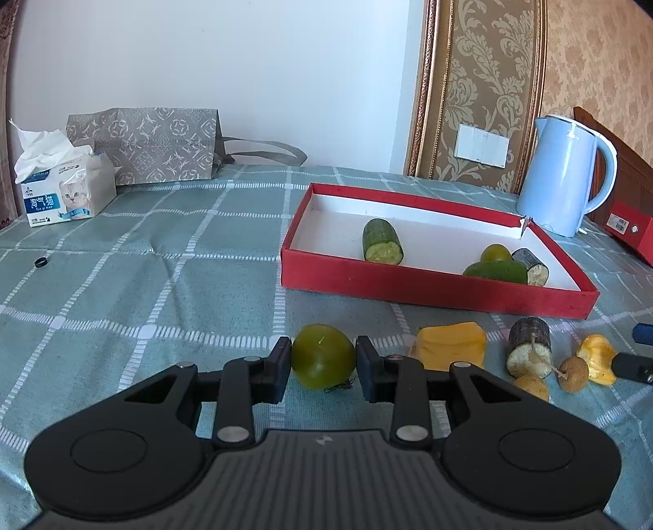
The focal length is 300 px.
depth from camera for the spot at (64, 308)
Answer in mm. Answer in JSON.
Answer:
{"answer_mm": 177}
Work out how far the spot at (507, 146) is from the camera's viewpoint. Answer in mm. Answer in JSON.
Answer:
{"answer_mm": 679}
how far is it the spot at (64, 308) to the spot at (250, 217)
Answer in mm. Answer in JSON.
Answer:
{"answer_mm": 228}
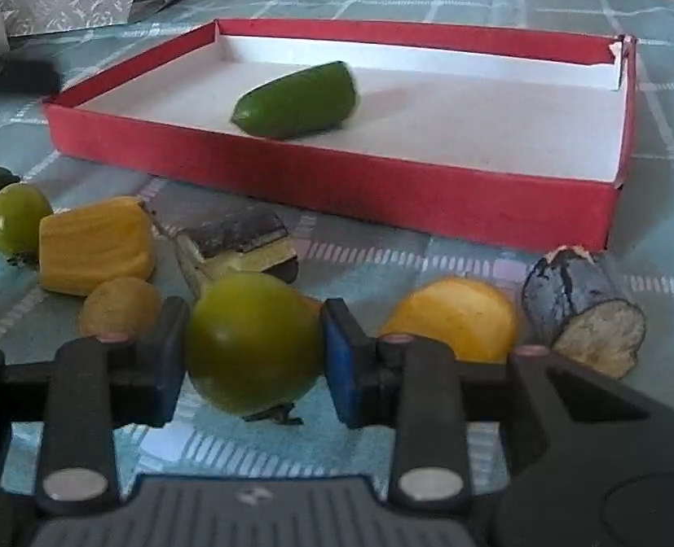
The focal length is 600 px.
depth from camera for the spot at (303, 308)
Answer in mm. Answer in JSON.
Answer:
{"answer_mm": 131}
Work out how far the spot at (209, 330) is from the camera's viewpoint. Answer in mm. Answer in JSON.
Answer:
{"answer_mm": 125}
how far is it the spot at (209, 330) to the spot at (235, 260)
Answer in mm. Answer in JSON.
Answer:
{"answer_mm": 83}
